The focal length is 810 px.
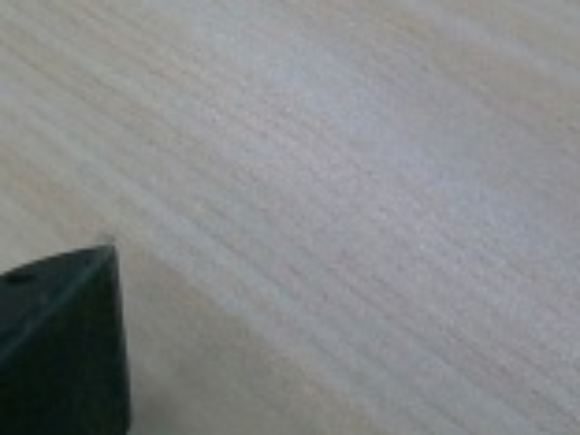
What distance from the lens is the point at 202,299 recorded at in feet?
0.36

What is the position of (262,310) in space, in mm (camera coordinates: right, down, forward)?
(-3, 12, 107)

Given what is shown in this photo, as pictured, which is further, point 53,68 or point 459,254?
point 53,68

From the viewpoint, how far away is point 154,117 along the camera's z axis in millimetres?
123

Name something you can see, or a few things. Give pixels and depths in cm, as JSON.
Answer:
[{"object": "light wooden table", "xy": [436, 53], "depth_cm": 12.2}]

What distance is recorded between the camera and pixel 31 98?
0.421 ft

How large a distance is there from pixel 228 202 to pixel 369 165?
0.02 meters

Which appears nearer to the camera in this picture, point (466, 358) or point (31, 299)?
point (31, 299)

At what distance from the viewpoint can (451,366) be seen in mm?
99

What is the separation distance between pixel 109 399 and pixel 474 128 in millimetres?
61

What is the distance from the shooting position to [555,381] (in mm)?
96

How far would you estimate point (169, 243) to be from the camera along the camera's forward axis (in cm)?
11.4

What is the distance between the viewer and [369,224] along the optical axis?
0.11m

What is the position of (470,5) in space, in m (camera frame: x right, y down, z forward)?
(0.029, -0.034, 0.125)

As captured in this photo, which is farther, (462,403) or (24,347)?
(462,403)

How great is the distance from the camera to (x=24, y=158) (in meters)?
0.12

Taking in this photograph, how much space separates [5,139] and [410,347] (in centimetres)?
6.7
